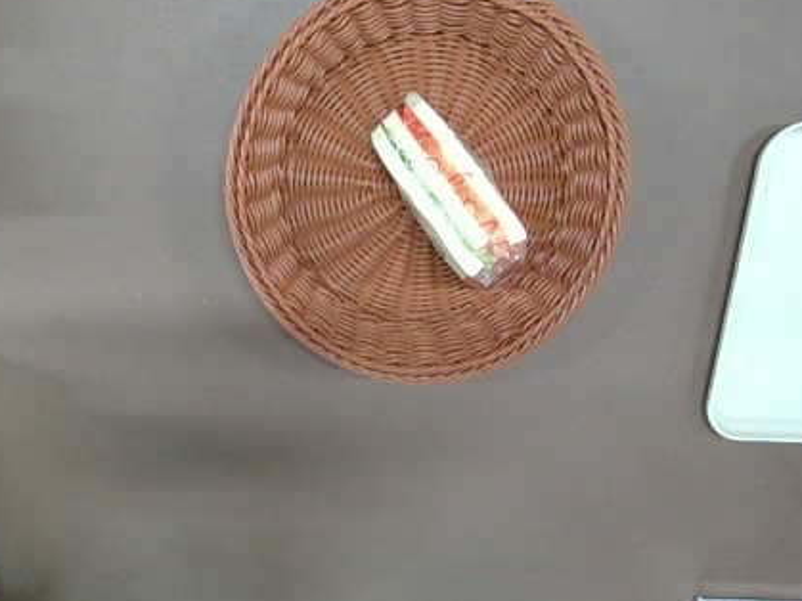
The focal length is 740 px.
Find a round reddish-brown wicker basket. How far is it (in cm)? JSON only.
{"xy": [337, 259], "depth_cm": 59.9}
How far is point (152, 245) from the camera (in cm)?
60.6
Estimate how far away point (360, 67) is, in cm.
55.3
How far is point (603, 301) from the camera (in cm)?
62.2
